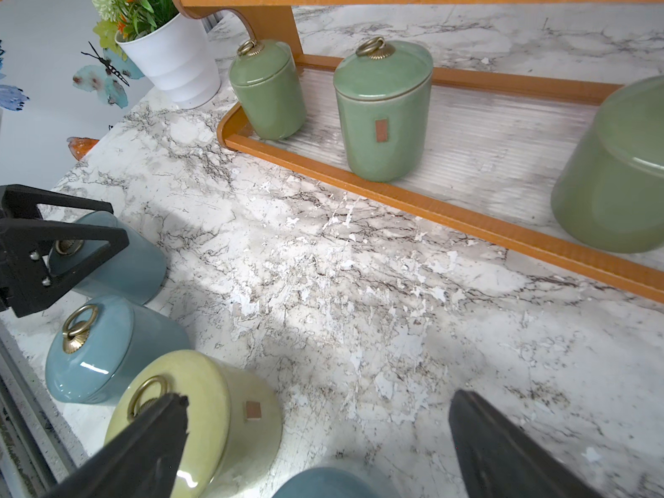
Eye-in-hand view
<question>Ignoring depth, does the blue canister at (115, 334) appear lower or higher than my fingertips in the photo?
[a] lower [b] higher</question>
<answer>b</answer>
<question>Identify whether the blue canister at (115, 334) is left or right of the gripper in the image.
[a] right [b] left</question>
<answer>b</answer>
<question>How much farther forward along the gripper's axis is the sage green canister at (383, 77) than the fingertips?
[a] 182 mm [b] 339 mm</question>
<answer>a</answer>
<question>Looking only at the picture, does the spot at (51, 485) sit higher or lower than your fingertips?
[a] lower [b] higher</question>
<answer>a</answer>
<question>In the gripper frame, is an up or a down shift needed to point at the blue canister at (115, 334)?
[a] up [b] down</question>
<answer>b</answer>
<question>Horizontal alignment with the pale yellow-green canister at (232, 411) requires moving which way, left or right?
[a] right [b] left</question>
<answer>b</answer>
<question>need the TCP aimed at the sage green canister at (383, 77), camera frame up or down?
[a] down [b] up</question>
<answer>b</answer>
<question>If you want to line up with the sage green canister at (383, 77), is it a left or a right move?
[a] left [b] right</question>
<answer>b</answer>
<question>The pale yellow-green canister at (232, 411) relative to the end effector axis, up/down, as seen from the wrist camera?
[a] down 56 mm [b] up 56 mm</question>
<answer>a</answer>
